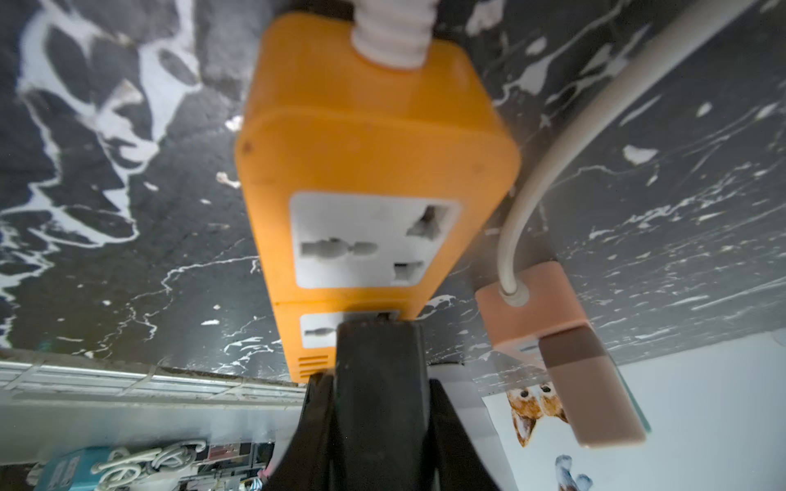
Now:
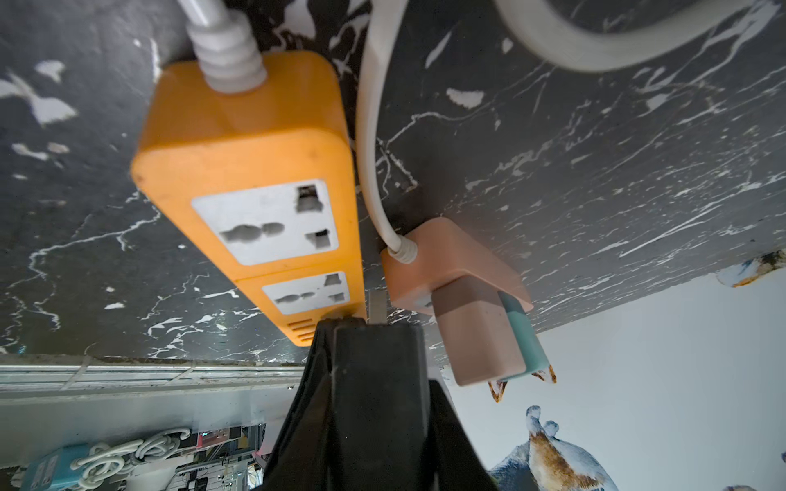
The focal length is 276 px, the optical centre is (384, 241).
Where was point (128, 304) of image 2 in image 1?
[223, 322]
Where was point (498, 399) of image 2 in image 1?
[524, 443]
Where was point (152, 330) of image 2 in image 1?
[229, 347]
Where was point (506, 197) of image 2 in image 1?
[620, 246]
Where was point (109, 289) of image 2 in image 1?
[216, 306]
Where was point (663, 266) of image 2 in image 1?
[727, 321]
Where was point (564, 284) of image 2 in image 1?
[624, 331]
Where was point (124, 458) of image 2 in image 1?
[140, 466]
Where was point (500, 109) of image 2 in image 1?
[664, 166]
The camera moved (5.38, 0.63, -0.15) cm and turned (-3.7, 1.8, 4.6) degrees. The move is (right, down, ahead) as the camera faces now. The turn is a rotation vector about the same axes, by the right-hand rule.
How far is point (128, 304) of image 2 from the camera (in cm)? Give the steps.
In image 1: (223, 322)
Lens distortion: small
With the camera's turn undone = (223, 322) rotated by (3.7, -1.8, -4.6) degrees = (221, 317)
Shift in x = 221 - 128 = 93 px
Pixels from centre = 221 - 384 = -163 px
Depth = (focal length · move right - pixels from centre · move ahead) / shift = (276 · 5.38 - (-163) · (-0.15)) / 93 = (1484.88 - 24.45) / 93 = 1460.43 / 93 = 15.7 cm
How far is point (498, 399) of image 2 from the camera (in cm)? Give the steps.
In image 1: (524, 443)
Lens distortion: small, but non-square pixels can throw off triangulation
Depth by eye ≈ 65.3 cm
